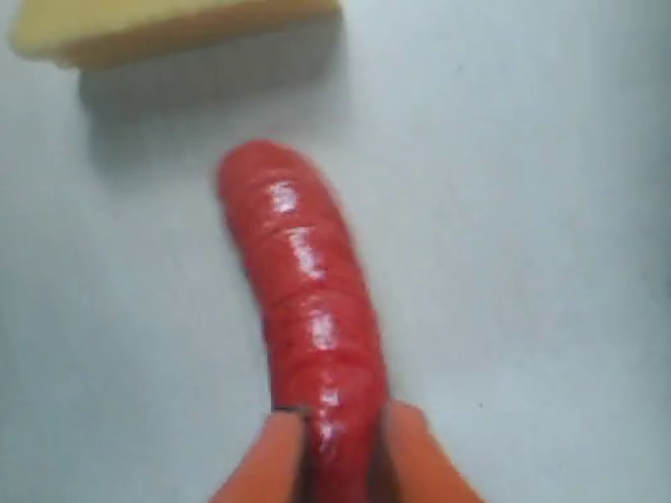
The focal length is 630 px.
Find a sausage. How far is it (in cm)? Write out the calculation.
Pixel: (311, 311)
Opposite edges: (265, 339), (374, 310)
Apparent size = √((374 - 265)² + (339 - 310)²) = 113 px
Real size ≈ 2.7 cm
Depth = focal length × real size / apparent size = 630 × 2.7 / 113 = 15.1 cm
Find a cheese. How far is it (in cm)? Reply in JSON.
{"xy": [169, 26], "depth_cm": 14.0}
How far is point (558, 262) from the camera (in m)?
0.170
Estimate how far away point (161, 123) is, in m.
0.172
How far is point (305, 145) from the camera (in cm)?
17.0
